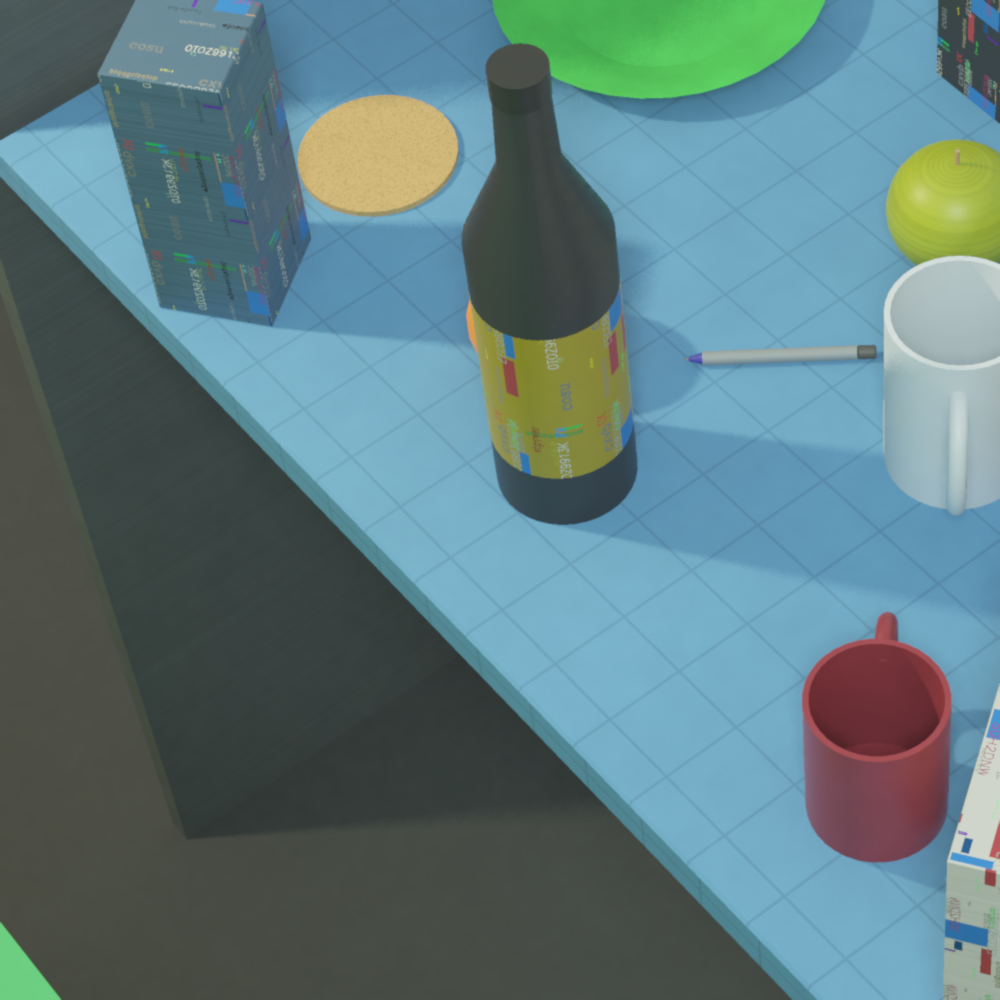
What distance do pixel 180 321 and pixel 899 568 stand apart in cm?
43.7

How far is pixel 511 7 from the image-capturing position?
191.9 centimetres

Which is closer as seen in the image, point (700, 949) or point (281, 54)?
point (281, 54)

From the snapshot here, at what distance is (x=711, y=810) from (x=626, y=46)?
535 millimetres

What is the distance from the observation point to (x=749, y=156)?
1.85 m

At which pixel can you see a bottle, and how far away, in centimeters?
(547,311), 156.5 centimeters

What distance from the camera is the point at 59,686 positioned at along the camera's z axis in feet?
8.69

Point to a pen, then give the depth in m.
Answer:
(784, 355), 1.749 m

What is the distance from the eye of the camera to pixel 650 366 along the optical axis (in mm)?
1762

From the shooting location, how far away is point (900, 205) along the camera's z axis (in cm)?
174.6

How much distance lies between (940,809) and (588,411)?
26.9cm

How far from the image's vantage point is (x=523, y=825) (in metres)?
2.52

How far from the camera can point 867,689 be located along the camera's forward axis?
155.7 cm

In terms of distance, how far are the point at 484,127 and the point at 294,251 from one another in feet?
0.49

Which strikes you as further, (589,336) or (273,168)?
(273,168)

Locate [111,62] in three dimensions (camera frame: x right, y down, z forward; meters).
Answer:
(-0.203, -0.229, 1.679)

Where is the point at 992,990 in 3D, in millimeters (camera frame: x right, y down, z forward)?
(212, 211, 1381)

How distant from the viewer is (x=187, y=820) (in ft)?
8.30

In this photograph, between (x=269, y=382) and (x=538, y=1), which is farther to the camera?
(x=538, y=1)
